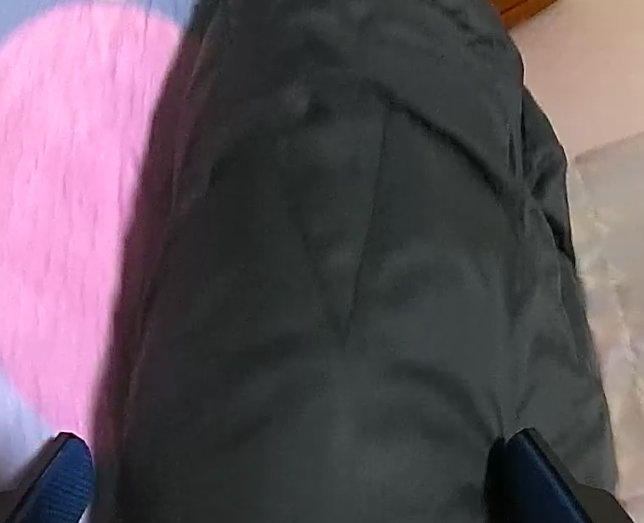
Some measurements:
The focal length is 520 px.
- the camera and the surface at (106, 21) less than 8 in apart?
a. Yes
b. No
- a. Yes
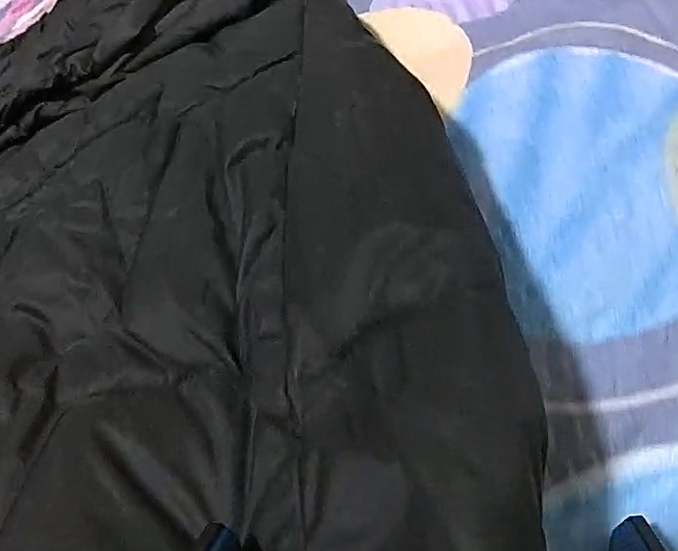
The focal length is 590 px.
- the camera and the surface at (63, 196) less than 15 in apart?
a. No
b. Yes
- b. Yes
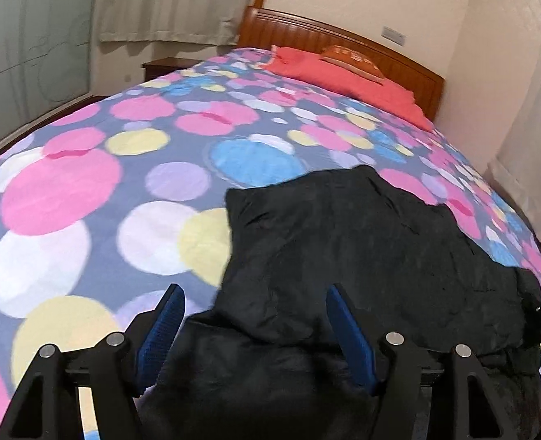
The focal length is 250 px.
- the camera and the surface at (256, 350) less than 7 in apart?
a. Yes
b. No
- a. Yes
